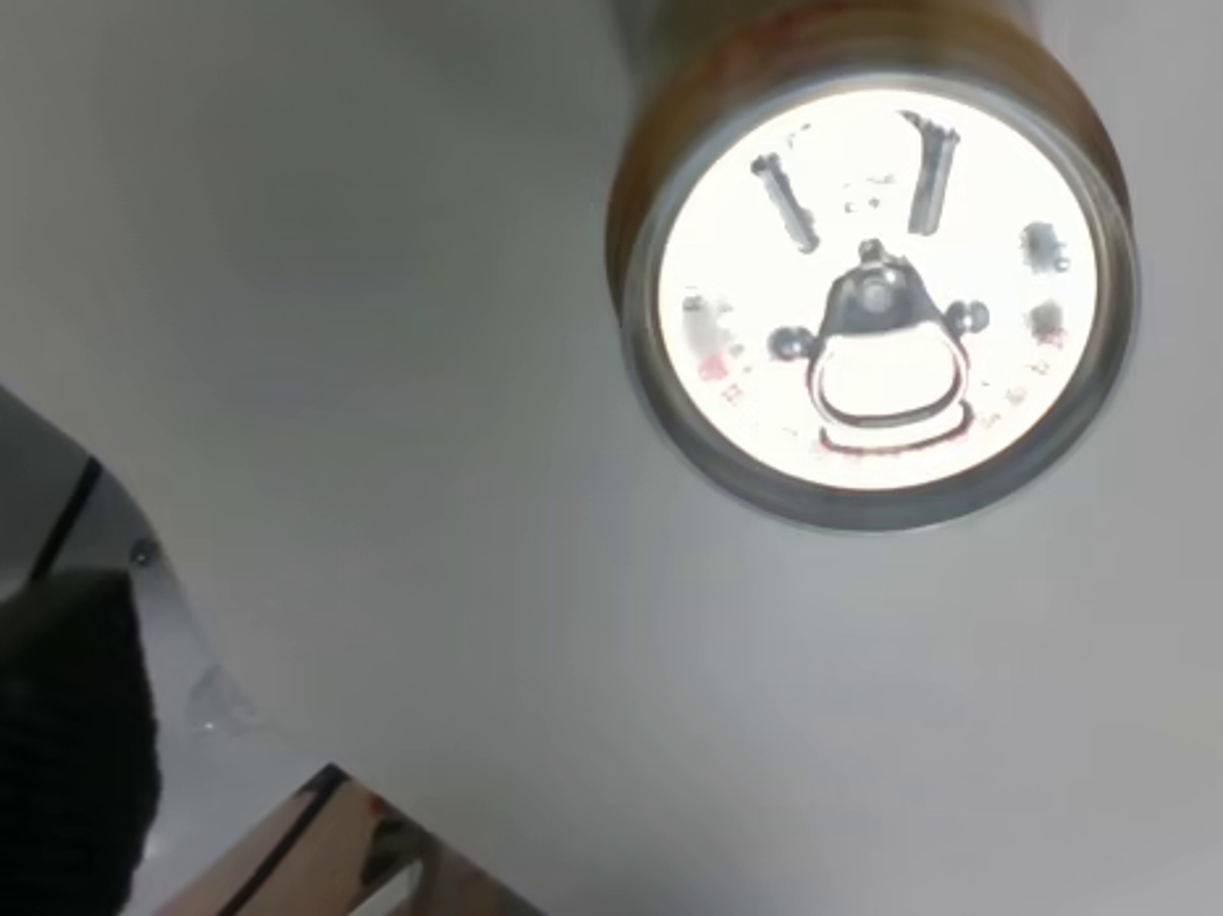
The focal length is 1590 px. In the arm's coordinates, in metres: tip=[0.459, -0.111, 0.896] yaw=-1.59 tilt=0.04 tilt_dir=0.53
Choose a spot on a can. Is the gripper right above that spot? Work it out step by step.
Can: at (870, 311)
Going straight down, the gripper lands at: (780, 336)
Gap right in the image ≈ 0.011 m
Gap up in the image ≈ 0.003 m
Image right, in the arm's axes = (cos(yaw), sin(yaw)) = (cos(-1.59), sin(-1.59)) = (-0.019, -1.000)
Image up, in the arm's axes = (-sin(yaw), cos(yaw)) = (1.000, -0.019)
Move = gap right × image right + gap up × image up = 0.011 × (-0.019, -1.000) + 0.003 × (1.000, -0.019) = (0.003, -0.011) m
New position = tip + move = (0.459, -0.111) + (0.003, -0.011) = (0.462, -0.122) m
Length of the move = √(0.003² + (-0.011)²) = 0.011 m
Lined up (within 0.02 m)? 0.011 < 0.02, so yes
